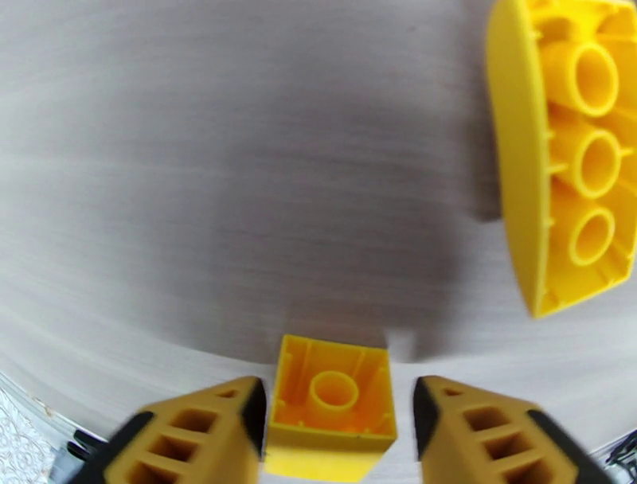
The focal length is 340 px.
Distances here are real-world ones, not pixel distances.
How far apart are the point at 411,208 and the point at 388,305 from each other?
2.8cm

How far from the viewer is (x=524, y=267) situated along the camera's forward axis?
6.3 cm

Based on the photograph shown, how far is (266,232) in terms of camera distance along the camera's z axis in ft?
0.26

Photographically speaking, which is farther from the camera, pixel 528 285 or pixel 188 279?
pixel 188 279

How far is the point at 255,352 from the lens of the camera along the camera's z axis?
98mm

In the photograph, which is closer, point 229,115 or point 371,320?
point 229,115

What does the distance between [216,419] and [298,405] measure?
2.4 cm

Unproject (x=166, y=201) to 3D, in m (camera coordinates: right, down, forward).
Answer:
(-0.040, -0.008, 0.075)

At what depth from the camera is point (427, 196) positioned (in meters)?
0.07

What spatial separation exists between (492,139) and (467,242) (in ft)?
0.09

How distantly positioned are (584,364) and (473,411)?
0.290ft

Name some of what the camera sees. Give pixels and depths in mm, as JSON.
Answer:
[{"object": "longer yellow brick", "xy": [574, 151], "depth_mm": 45}, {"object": "small yellow brick", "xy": [333, 413], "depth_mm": 74}]

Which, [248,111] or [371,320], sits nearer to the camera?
[248,111]

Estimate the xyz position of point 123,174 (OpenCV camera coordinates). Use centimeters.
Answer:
(-5.2, -1.5, 7.2)

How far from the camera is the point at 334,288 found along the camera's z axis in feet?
0.28

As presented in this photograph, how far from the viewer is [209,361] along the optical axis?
102 mm

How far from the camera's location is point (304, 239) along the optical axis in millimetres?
79

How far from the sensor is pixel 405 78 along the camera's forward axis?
0.201 feet
